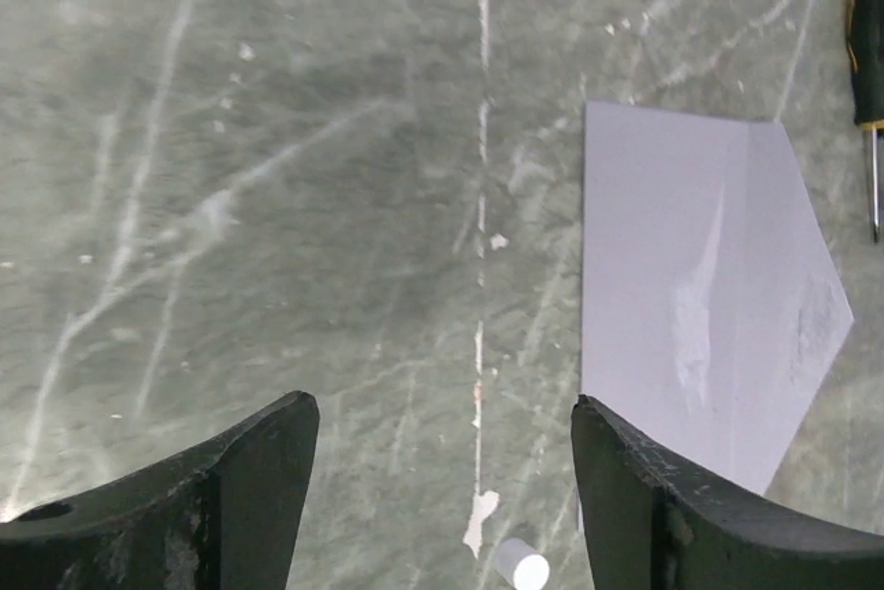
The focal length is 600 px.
Which one's closer to the fingers, the yellow-and-black screwdriver at (870, 83) or the small white tube at (523, 567)? -> The small white tube.
